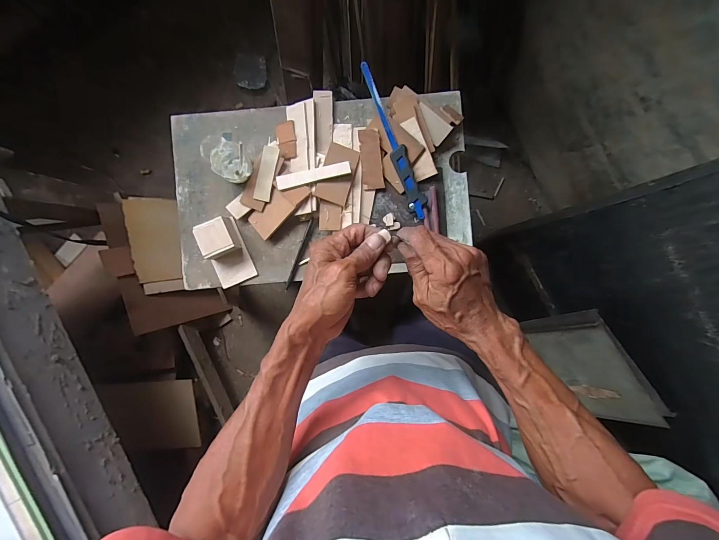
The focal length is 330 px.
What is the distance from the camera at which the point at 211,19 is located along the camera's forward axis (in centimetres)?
114.9

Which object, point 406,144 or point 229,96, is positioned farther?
point 229,96

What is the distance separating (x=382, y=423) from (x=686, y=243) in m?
0.541

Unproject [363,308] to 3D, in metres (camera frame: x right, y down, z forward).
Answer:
(0.013, 0.138, 1.194)

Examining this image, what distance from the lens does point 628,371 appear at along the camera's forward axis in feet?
2.283

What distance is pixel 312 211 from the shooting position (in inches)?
24.81

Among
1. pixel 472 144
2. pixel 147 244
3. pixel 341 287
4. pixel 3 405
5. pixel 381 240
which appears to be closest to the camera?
pixel 341 287

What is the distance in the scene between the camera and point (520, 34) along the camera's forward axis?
36.13 inches

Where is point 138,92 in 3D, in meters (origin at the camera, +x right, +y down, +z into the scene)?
(-0.801, -0.642, 1.204)

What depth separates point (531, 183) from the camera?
3.841 feet

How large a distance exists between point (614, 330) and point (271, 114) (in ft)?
2.773

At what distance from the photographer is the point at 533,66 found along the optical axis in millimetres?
940

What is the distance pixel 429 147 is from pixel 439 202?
10.4 centimetres

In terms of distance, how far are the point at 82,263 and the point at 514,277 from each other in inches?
58.93

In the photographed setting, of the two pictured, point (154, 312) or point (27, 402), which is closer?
point (27, 402)

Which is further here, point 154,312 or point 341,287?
point 154,312

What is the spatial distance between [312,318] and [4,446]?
0.586 m

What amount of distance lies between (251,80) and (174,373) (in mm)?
1055

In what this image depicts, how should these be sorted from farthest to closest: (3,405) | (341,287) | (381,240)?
(3,405) → (381,240) → (341,287)

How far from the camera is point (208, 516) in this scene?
0.274 metres

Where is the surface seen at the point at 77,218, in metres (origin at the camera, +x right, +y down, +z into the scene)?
(-0.805, -0.147, 0.948)

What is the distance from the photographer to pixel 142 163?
1246 millimetres

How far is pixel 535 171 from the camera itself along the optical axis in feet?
3.746
